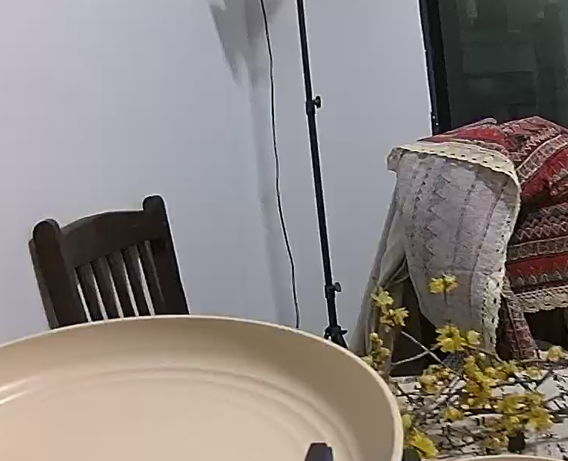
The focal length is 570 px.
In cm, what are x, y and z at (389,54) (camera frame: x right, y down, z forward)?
(33.8, -60.4, 185.2)

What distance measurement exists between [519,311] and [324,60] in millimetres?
1236

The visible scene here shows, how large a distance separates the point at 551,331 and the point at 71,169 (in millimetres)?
1036

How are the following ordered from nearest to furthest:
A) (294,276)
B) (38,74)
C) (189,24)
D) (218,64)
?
(38,74) → (189,24) → (218,64) → (294,276)

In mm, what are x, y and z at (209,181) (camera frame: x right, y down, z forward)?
(-212, -142, 1624)

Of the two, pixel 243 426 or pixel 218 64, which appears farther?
pixel 218 64

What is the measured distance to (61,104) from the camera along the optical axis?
0.98m

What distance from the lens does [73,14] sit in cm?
101.6

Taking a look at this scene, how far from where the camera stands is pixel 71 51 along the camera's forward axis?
3.314 feet

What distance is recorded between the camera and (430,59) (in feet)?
6.27

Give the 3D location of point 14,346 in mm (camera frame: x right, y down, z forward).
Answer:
(-118, 45, 225)

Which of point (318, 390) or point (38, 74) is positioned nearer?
point (318, 390)

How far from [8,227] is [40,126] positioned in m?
0.20

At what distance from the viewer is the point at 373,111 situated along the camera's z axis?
1.86m

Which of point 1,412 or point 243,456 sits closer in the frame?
point 243,456

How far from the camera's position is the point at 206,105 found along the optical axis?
1637 mm

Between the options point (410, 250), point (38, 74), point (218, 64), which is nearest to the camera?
point (38, 74)

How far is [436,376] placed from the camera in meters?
0.54

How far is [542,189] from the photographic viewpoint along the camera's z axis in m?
1.02

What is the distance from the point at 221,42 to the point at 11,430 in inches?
67.22

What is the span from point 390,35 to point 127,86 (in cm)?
99.9

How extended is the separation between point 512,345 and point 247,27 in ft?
4.84

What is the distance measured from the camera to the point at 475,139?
110.6cm
